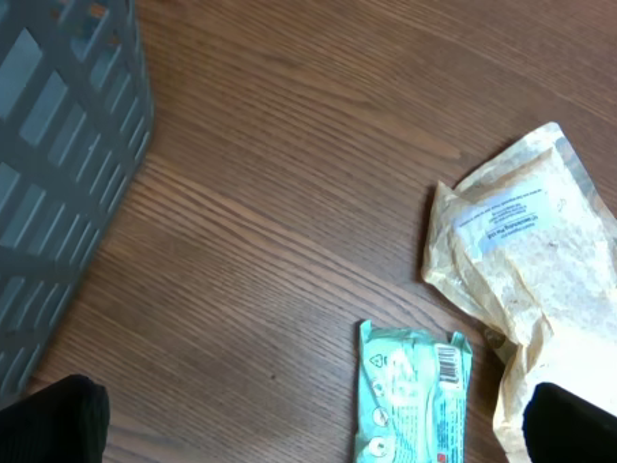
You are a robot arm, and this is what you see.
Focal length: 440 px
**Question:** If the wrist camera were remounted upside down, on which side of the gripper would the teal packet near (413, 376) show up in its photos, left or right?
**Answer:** Left

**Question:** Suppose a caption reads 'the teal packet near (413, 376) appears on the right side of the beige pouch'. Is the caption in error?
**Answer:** Yes

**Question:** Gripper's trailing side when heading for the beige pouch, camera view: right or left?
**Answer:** Left

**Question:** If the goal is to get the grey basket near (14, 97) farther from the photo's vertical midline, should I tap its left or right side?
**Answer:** Right

